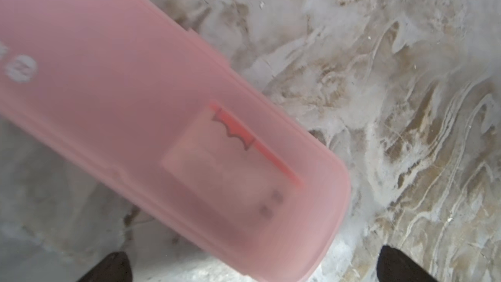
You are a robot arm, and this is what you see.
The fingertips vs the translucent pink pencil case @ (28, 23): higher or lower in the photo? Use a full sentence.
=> The fingertips are lower in the photo.
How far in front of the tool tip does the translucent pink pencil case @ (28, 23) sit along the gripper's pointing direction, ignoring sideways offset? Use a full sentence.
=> The fingertips would come level with the translucent pink pencil case @ (28, 23) after a forward move of 2.5 in.
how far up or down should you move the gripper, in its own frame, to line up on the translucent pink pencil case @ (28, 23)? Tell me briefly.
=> Shift 2.8 in up.
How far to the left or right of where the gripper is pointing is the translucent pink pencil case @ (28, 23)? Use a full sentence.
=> Laterally, the translucent pink pencil case @ (28, 23) lies away from the gripper tips by 4.2 in to the left.
